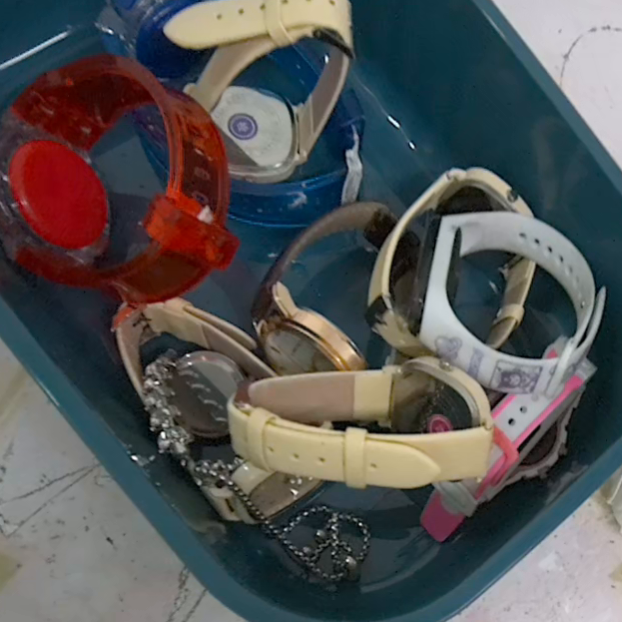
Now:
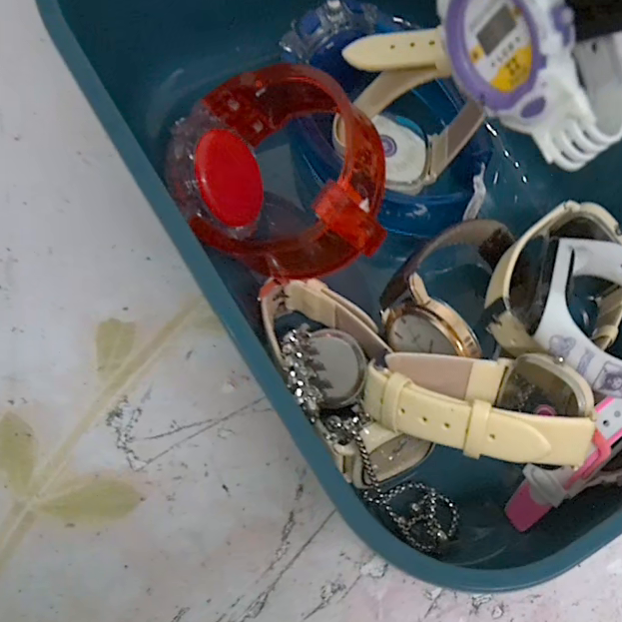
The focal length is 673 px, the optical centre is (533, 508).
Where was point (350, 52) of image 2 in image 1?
[173, 28]
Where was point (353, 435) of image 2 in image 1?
[223, 480]
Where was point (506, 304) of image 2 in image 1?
[387, 302]
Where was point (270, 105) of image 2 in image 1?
[93, 102]
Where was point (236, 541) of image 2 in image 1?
[128, 596]
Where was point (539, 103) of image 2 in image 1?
moved
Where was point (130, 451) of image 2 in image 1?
out of view
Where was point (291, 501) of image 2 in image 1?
hidden
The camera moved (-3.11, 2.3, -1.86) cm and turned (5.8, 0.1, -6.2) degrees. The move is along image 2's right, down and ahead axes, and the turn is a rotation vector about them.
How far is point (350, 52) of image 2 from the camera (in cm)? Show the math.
Match in image 1: (173, 28)
Lens distortion: small, but non-square pixels can throw off triangulation
Depth ≈ 23.1 cm
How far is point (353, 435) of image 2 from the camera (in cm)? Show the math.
Match in image 1: (223, 480)
Lens distortion: small
Corrected for the turn = (223, 480) rotated by (-5.8, -0.1, 6.2) degrees = (223, 515)
Disparity in x = 223 - 353 = -130 px
Pixels from centre = 223 - 533 = -310 px
Depth = (focal length × move right - pixels from centre × move ahead) / disparity = (673 × (-3.11) - (-310) × (-1.86)) / (-130) = (-2093.03 - 576.6) / (-130) = -2669.63 / (-130) = 20.5 cm
